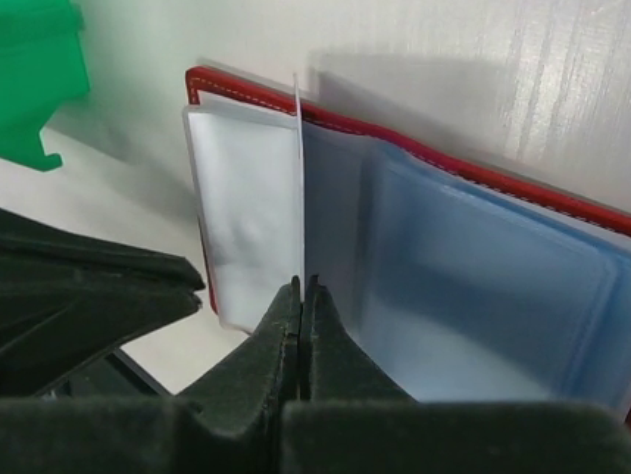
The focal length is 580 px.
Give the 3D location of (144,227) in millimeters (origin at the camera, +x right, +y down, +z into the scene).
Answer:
(-78, -4, 265)

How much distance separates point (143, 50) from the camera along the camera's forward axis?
0.208 meters

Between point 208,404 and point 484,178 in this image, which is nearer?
point 208,404

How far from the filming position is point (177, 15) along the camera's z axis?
0.611 feet

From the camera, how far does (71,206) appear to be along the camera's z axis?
317mm

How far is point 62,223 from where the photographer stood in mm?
340

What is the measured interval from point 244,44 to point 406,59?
58 millimetres

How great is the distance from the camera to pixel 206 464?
0.142ft

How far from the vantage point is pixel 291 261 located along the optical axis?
182 mm

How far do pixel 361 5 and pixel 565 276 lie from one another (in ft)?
0.255

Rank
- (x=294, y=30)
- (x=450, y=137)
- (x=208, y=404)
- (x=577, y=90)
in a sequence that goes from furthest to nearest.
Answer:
(x=294, y=30), (x=450, y=137), (x=577, y=90), (x=208, y=404)

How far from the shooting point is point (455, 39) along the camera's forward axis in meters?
0.123

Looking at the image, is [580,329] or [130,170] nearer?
[580,329]

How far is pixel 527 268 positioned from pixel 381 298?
4.8cm

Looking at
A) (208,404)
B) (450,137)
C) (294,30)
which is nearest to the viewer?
(208,404)

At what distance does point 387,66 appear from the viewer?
0.138 meters

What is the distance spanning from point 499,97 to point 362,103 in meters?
0.038

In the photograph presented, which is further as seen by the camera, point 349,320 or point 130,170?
point 130,170

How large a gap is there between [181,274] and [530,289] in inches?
4.34

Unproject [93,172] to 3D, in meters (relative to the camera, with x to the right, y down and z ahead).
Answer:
(-0.107, -0.031, 0.280)

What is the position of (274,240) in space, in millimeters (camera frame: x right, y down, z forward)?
(-13, 1, 181)

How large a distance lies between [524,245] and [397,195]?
34 millimetres

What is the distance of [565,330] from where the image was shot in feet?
0.413
